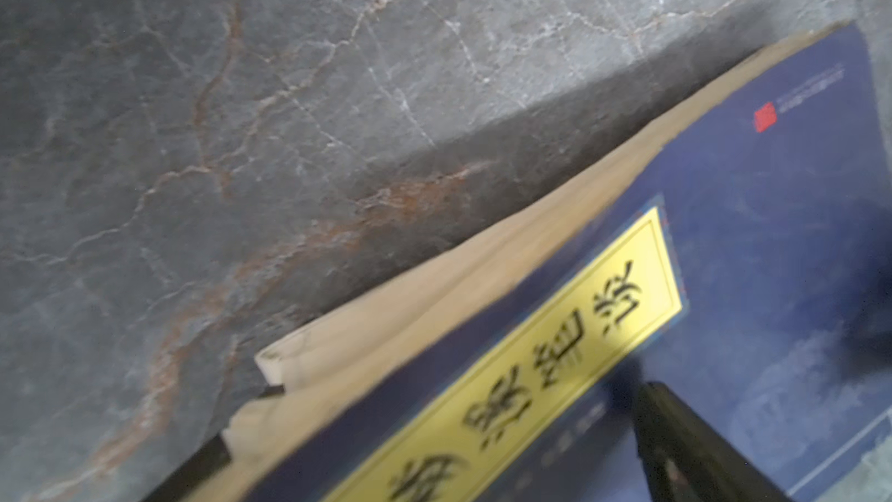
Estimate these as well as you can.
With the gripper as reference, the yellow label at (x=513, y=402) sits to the right.
